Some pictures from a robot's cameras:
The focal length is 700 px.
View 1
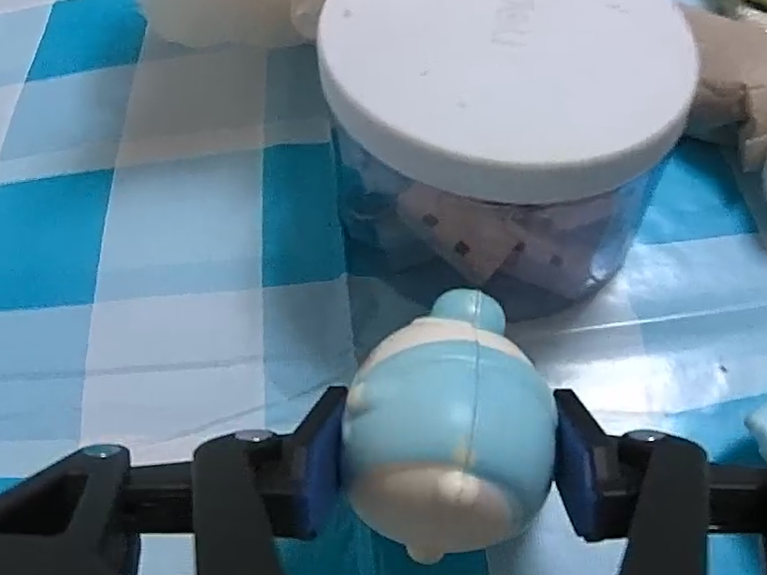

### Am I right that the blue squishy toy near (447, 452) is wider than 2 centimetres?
Yes.

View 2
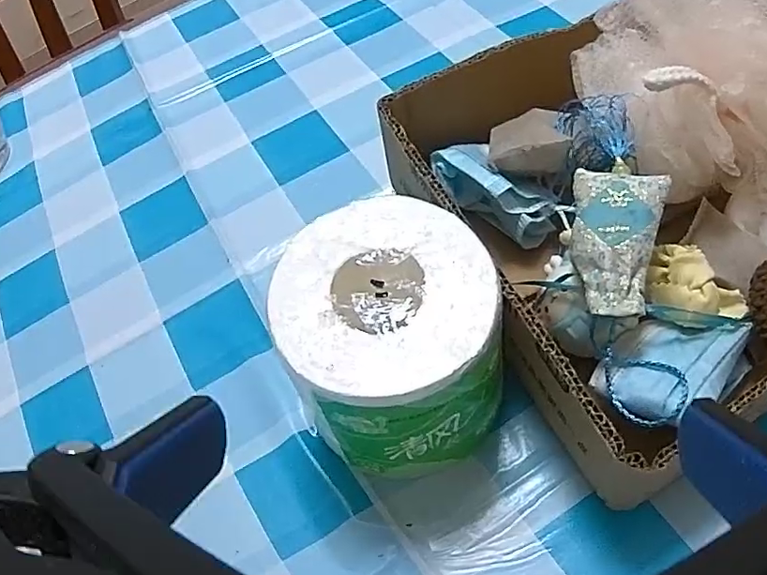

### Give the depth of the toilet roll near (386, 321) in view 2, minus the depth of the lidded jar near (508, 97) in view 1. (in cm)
12.4 centimetres.

